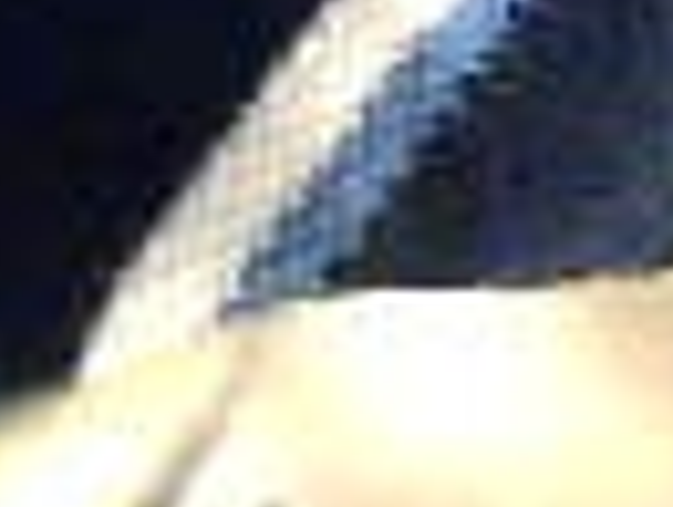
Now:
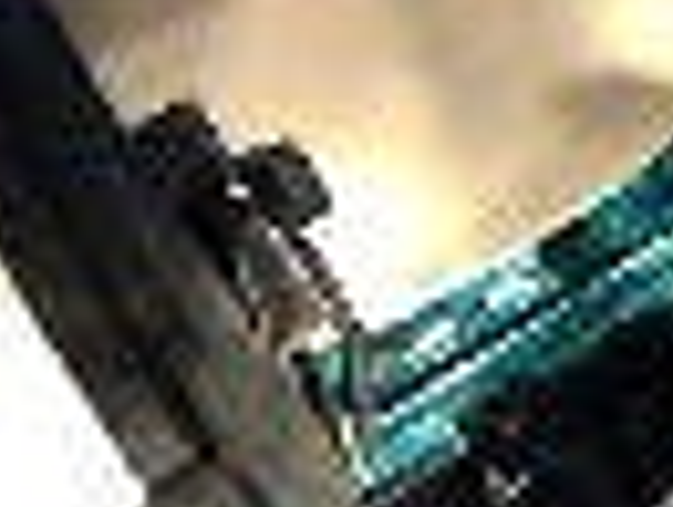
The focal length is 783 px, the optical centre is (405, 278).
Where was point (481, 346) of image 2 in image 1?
out of view
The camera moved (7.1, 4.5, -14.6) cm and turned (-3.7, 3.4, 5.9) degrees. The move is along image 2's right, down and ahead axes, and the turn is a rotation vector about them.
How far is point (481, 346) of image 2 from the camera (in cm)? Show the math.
Match in image 1: out of view, so can't triangulate
Estimated depth ≈ 40.6 cm
